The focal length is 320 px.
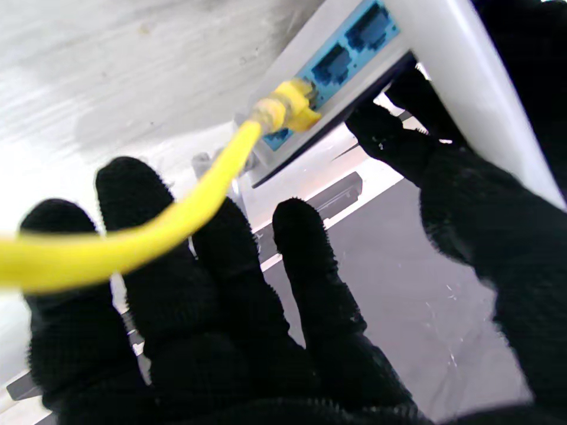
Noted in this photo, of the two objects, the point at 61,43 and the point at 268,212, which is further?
the point at 268,212

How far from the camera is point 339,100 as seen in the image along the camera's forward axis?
113 mm

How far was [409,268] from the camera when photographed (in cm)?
56.6

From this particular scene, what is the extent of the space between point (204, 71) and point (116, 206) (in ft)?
0.254

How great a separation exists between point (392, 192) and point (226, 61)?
525mm

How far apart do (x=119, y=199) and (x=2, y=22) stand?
0.153 feet

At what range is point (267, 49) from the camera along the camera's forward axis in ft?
0.496

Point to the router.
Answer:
(460, 88)

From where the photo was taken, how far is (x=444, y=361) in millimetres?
524

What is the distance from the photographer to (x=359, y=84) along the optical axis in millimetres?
107

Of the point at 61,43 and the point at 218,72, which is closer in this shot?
the point at 61,43

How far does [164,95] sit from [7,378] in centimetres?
42.3

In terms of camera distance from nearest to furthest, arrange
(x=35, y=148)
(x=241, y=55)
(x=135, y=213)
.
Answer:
1. (x=135, y=213)
2. (x=35, y=148)
3. (x=241, y=55)

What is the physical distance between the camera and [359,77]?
106 millimetres

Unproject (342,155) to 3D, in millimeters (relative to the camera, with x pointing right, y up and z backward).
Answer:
(112, 107, -604)

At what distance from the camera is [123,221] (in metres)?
0.085

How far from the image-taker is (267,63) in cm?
16.2

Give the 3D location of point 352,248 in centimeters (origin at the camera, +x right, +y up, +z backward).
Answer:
(12.3, -6.3, -56.1)
